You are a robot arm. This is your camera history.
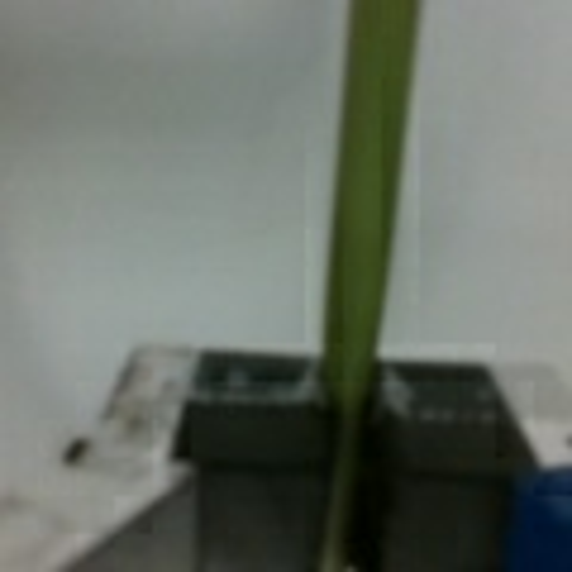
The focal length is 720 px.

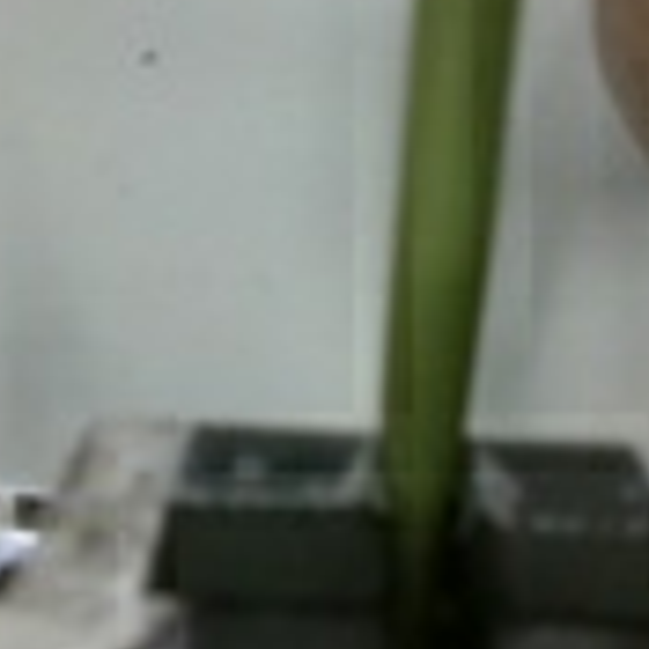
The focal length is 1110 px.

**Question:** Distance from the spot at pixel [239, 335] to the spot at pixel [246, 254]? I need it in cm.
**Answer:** I get 2.6 centimetres.

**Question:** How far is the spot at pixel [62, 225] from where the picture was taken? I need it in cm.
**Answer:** I'd say 31.8 centimetres.

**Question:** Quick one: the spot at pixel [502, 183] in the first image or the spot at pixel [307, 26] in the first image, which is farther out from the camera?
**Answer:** The spot at pixel [502, 183] in the first image is further away.

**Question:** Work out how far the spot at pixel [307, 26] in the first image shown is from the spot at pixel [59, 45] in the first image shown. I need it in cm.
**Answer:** Somewhere around 5.8 centimetres.

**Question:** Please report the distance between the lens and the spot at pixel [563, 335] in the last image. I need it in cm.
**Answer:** Looks like 32.4 centimetres.

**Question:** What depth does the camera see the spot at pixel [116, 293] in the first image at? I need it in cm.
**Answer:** Estimated at 20.5 centimetres.

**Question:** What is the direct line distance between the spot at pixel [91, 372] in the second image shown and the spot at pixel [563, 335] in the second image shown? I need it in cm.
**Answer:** Roughly 14.1 centimetres in a straight line.

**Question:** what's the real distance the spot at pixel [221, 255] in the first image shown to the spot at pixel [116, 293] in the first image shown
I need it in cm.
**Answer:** Somewhere around 3.2 centimetres.

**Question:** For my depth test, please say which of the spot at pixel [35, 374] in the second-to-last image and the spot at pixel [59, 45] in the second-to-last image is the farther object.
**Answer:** The spot at pixel [35, 374] in the second-to-last image, by depth.

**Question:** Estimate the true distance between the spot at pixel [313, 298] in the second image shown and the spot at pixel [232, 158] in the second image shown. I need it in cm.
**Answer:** About 4.7 centimetres.

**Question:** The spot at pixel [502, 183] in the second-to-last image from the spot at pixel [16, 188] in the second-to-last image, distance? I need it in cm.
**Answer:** I'd say 13.0 centimetres.

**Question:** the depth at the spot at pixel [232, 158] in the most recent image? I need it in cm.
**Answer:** I'd estimate 30.6 centimetres.

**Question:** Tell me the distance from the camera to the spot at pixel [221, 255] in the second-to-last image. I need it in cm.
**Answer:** It's roughly 20.3 centimetres from the lens.

